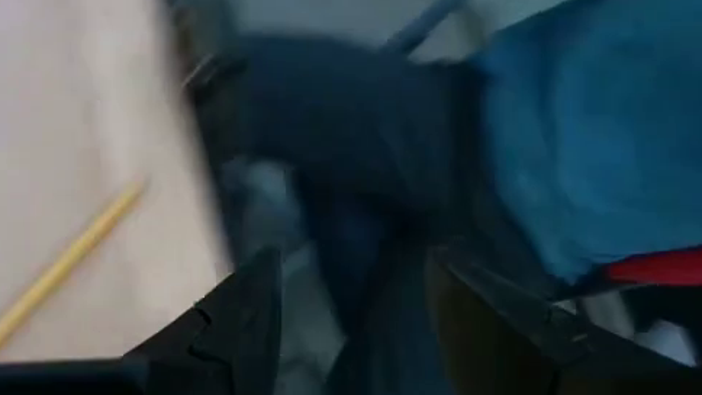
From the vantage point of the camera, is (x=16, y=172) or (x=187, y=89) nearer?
(x=16, y=172)

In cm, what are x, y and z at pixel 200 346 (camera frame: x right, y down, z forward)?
(-2.0, 2.0, 6.1)

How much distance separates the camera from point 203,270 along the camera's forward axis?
24.0 centimetres

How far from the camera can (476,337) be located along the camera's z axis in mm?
84

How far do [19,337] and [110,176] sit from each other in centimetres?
8.2

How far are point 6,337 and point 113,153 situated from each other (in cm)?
9.5

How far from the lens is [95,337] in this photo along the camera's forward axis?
203mm

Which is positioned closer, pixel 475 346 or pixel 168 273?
pixel 475 346

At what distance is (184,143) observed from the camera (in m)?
0.254

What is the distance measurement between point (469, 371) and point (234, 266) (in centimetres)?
18.4

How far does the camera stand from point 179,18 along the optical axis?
0.268 metres

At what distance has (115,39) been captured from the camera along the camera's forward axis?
9.73 inches

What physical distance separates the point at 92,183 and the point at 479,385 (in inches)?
8.08

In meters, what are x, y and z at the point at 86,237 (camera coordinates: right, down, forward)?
(-0.124, 0.019, 0.210)

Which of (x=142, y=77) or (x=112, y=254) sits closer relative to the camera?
(x=112, y=254)

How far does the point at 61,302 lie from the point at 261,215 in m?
0.111

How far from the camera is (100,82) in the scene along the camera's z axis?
0.774 feet

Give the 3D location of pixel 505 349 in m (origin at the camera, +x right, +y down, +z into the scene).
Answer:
(0.023, 0.023, 0.074)

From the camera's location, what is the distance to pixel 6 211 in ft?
0.642

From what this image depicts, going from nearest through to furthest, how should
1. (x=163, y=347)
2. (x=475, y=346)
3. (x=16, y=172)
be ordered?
(x=163, y=347), (x=475, y=346), (x=16, y=172)

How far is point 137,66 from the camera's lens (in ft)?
0.821

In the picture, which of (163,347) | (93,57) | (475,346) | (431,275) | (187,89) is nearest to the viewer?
(163,347)
